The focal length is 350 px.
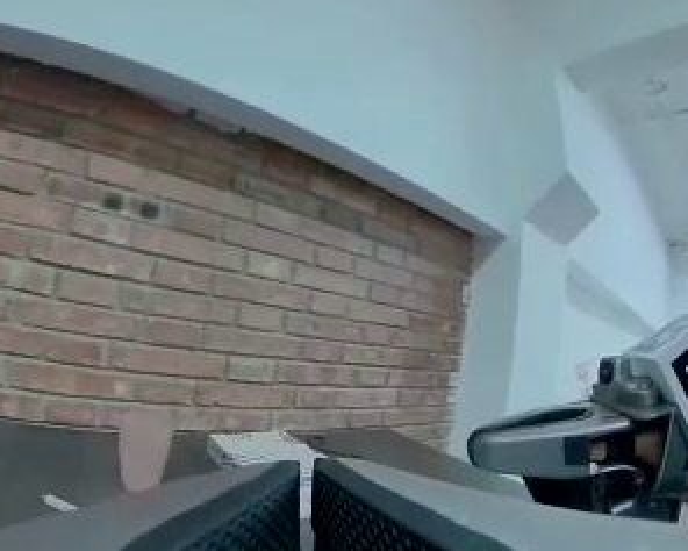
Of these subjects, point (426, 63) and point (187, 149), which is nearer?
point (187, 149)

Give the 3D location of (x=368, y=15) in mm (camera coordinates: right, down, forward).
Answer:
(76, -703, 836)

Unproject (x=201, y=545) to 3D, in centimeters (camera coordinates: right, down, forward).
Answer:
(-2.8, 5.5, 5.7)

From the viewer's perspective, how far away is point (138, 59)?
510mm

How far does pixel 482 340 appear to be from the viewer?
118.1 cm

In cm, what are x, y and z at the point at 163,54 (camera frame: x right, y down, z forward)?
(-32.0, -40.7, 53.7)

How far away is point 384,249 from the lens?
3.338 feet

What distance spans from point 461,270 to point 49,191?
1.210m

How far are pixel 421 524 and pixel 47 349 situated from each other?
72.2cm

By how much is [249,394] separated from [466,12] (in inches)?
58.67

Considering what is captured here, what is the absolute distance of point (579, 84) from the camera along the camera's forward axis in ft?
4.199

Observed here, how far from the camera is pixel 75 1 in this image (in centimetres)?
43.5

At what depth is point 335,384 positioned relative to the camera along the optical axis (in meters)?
0.896

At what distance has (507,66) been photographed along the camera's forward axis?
1.277m

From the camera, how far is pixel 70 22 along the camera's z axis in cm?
43.4

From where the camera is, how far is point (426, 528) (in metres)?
0.064

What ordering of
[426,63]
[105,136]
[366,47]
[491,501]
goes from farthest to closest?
[426,63] > [366,47] > [105,136] > [491,501]

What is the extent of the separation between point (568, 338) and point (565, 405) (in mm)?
1946

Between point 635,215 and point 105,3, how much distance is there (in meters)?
3.570

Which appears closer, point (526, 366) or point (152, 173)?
point (152, 173)

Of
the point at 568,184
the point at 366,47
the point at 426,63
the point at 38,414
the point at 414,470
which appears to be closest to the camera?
the point at 38,414

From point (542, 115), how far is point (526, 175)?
0.772ft

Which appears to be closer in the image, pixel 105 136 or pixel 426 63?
pixel 105 136
